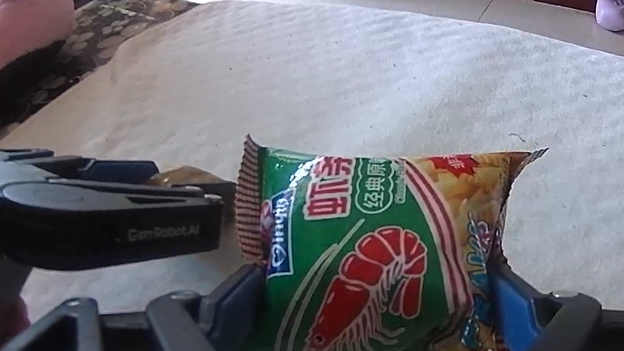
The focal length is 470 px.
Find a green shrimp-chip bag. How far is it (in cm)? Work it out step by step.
Pixel: (375, 252)
Endpoints: (241, 248), (486, 269)
Apparent size = sqrt((486 - 241)^2 + (269 - 248)^2) = 246 px
Real size ≈ 7.0 cm
Depth = focal length * real size / apparent size = 470 * 7.0 / 246 = 13.4 cm
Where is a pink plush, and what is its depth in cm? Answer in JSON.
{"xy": [20, 9], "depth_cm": 41.6}
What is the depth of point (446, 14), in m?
1.63
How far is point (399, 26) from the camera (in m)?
0.47
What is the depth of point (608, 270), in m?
0.22
